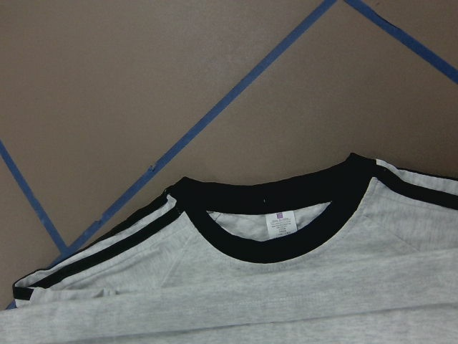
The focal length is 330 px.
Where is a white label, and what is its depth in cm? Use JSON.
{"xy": [282, 225], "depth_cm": 30.2}
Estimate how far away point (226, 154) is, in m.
0.329
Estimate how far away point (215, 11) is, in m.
0.368
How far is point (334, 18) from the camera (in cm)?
32.8
